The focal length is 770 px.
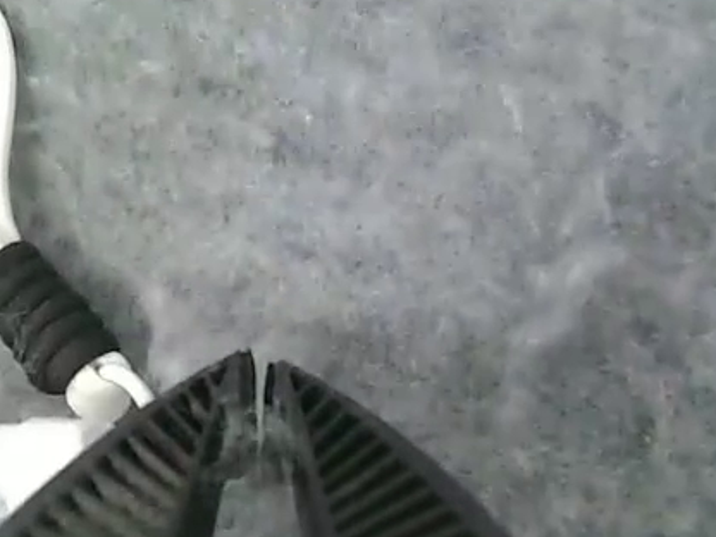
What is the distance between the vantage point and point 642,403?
0.161m

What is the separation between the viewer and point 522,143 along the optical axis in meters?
0.179

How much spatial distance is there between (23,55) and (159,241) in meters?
0.059

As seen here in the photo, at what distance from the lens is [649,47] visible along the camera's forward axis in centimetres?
18.9

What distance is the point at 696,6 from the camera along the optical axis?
19.3 centimetres

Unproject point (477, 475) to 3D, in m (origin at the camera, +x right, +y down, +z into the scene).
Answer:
(0.023, 0.041, 0.156)

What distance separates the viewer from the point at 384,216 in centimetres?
17.2

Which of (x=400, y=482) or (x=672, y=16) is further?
(x=672, y=16)

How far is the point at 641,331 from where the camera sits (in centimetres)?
16.6

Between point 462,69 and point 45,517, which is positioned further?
point 462,69

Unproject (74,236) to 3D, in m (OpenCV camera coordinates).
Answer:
(-0.062, -0.007, 0.167)

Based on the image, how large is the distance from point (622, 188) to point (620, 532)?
73mm

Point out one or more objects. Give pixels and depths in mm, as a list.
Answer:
- black knot [38, 317]: 148 mm

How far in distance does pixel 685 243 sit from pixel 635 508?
0.058 metres

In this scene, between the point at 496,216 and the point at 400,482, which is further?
the point at 496,216

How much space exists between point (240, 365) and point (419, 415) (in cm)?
4.6

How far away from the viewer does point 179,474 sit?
10.4 centimetres

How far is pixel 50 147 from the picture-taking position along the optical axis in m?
0.174
